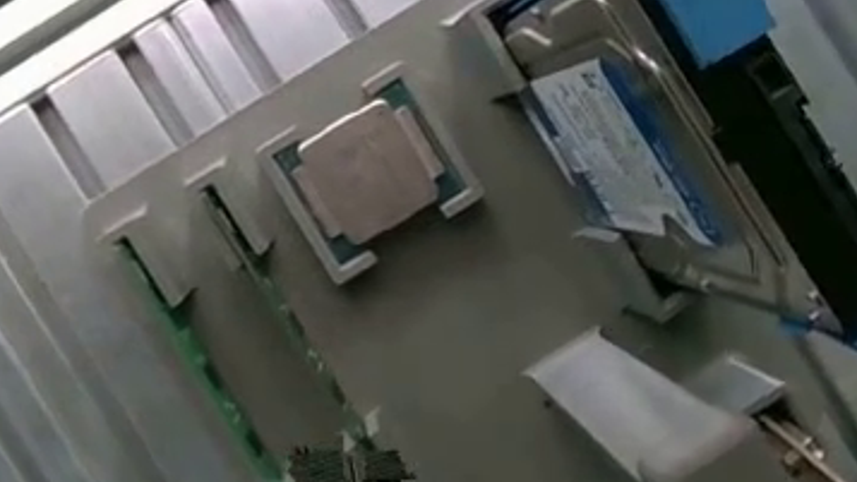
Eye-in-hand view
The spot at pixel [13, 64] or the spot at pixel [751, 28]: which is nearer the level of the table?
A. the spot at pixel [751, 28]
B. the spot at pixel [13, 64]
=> B
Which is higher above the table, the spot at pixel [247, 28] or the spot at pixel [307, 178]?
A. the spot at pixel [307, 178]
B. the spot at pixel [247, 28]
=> A
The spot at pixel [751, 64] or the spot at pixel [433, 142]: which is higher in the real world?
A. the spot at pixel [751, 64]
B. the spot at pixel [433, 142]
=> A
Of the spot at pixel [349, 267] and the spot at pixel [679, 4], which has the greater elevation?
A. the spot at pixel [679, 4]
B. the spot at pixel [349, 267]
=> A
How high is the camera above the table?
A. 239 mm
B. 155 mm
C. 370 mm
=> C
